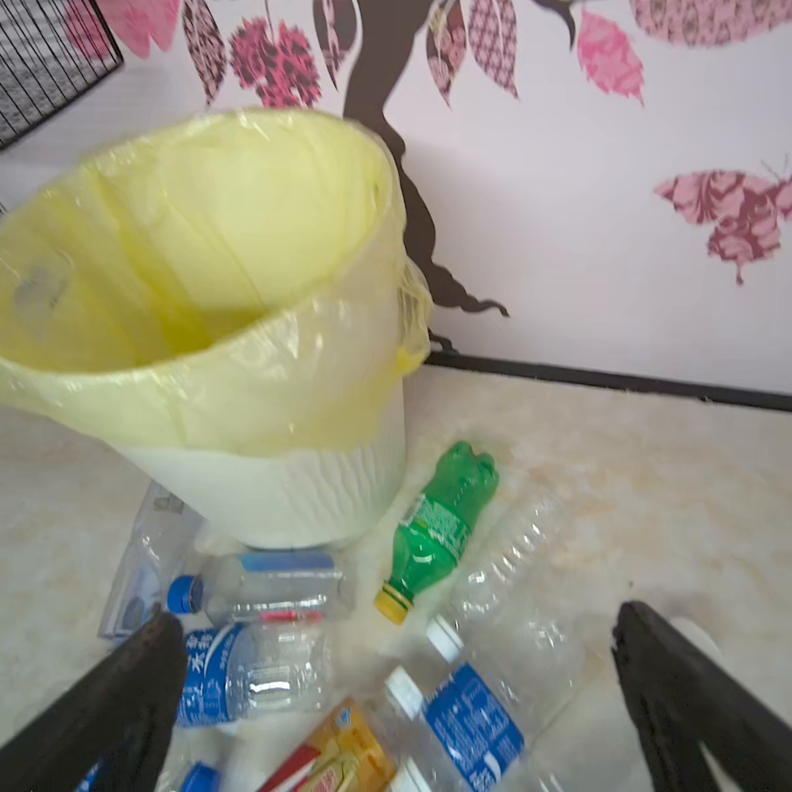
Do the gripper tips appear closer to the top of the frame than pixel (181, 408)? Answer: No.
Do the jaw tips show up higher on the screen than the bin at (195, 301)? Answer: No.
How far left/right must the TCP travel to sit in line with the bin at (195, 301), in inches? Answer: Approximately 7.7 inches left.
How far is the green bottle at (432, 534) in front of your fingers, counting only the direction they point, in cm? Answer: I'd say 22.2 centimetres.
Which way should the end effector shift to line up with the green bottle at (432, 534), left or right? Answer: My answer: right.
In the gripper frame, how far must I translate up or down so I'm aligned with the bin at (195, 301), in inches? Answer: Go 1.9 inches down.
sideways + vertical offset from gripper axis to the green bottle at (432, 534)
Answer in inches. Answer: It's 1.3 inches right and 7.8 inches down.
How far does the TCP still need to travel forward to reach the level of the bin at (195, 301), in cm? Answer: 36.5 centimetres.
